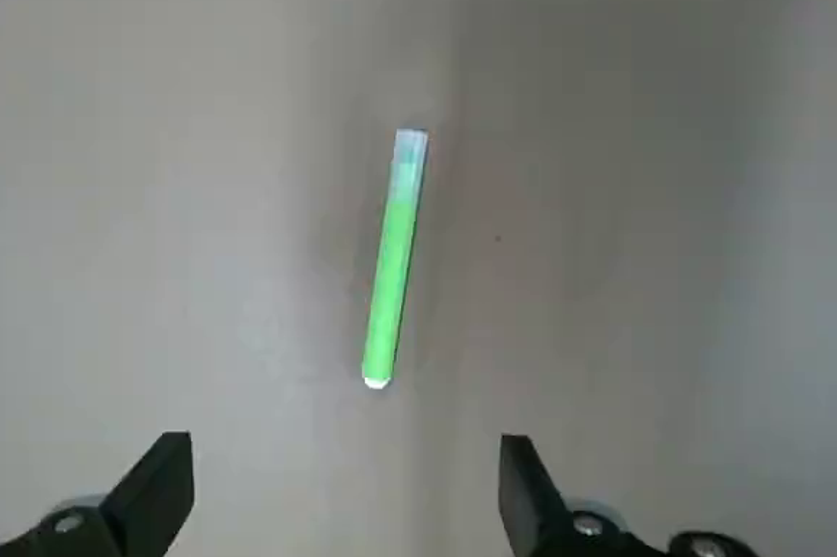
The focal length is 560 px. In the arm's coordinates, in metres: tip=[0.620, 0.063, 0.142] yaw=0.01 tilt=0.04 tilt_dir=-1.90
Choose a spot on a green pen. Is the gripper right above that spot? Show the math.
Green pen: at (393, 261)
Where the gripper would land: (371, 320)
Gap right in the image ≈ 0.011 m
Gap up in the image ≈ 0.031 m
Image right, in the arm's axes = (cos(yaw), sin(yaw)) = (cos(0.01), sin(0.01)) = (1.000, 0.010)
Image up, in the arm's axes = (-sin(yaw), cos(yaw)) = (-0.010, 1.000)
Move = gap right × image right + gap up × image up = 0.011 × (1.000, 0.010) + 0.031 × (-0.010, 1.000) = (0.011, 0.031) m
Goal = tip + move = (0.620, 0.063) + (0.011, 0.031) = (0.631, 0.094) m
Distance to move = √(0.011² + 0.031²) = 0.033 m
Lined up (within 0.02 m)? 0.033 ≥ 0.02, so no
